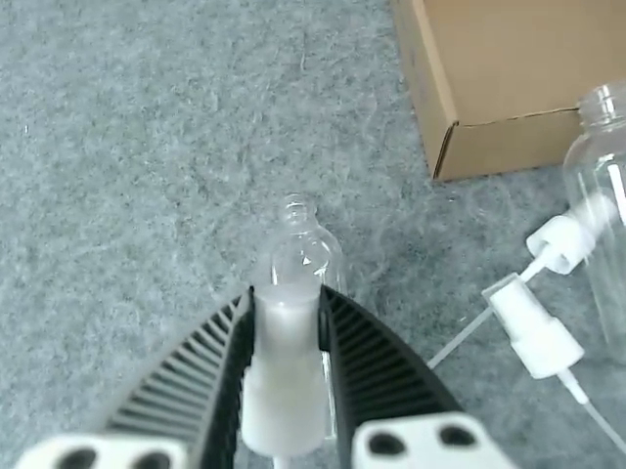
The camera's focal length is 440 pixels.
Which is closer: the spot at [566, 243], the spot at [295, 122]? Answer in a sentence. For the spot at [566, 243] versus the spot at [295, 122], closer to the camera is the spot at [566, 243].
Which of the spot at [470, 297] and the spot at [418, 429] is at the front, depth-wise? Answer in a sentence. Checking the spot at [470, 297] against the spot at [418, 429], the one with less depth is the spot at [418, 429].
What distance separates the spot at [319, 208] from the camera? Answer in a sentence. In this image, the depth of the spot at [319, 208] is roughly 23.1 cm.
